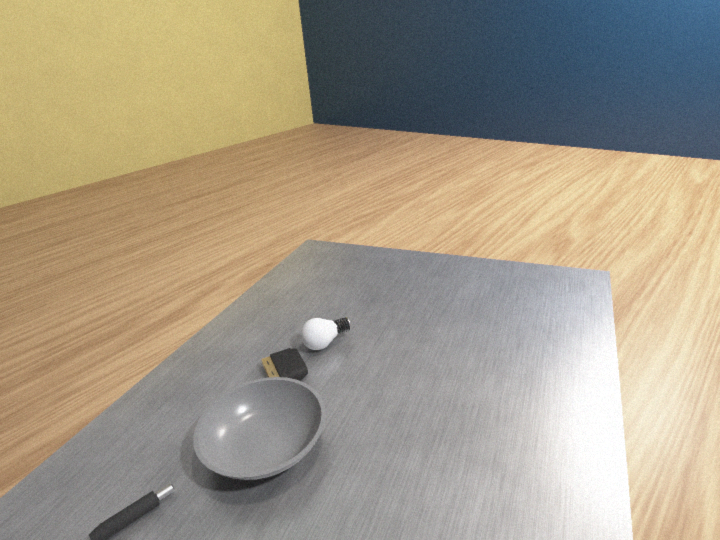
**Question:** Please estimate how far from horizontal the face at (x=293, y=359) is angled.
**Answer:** 3 degrees

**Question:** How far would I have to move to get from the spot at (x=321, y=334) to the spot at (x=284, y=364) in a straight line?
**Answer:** 4 cm

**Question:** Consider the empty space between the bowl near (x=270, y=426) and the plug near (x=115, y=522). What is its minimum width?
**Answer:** 2 cm

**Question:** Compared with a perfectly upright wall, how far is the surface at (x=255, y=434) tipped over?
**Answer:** 90 degrees

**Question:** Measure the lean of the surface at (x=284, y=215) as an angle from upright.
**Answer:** 90 degrees

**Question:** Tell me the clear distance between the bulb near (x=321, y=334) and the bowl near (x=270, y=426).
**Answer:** 5 cm

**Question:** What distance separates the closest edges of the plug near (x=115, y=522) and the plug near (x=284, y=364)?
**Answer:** 10 cm

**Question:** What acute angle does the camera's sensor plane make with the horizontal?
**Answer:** 62 degrees

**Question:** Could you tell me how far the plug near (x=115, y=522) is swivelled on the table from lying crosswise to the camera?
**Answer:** 42 degrees

